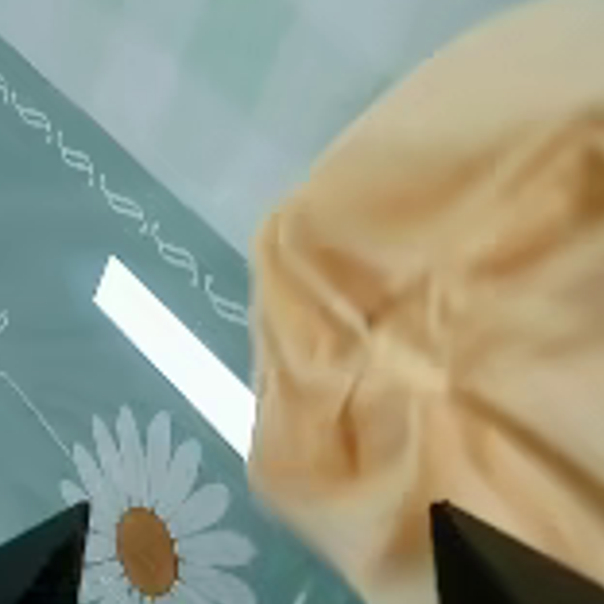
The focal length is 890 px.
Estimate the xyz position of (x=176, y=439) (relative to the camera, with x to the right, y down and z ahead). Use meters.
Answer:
(-0.050, 0.055, 0.349)

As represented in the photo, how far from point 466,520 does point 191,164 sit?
0.189 meters

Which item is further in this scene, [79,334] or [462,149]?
[79,334]

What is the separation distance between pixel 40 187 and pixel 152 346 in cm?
9.7

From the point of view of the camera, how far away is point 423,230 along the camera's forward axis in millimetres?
258

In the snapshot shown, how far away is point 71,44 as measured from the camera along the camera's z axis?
0.368 m

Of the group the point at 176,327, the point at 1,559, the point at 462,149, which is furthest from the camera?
the point at 176,327

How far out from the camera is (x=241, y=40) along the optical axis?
30.5 centimetres

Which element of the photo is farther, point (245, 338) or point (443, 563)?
point (245, 338)

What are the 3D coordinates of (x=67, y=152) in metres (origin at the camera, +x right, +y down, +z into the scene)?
(-0.100, -0.064, 0.378)

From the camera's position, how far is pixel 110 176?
360 mm

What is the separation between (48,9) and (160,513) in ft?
0.710

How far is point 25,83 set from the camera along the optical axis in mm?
393

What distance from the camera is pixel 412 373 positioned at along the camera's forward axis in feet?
0.855

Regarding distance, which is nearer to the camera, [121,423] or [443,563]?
[443,563]

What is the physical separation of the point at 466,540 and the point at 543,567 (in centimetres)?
1.8

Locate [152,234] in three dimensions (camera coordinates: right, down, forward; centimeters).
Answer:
(-5.8, -2.6, 34.6)

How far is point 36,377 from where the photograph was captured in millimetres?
410

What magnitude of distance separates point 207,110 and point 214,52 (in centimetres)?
2.0

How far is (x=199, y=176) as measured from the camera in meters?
0.325

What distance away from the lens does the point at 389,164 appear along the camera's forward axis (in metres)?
0.261

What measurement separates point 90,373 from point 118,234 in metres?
0.065

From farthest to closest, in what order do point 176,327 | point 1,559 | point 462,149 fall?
point 176,327
point 462,149
point 1,559
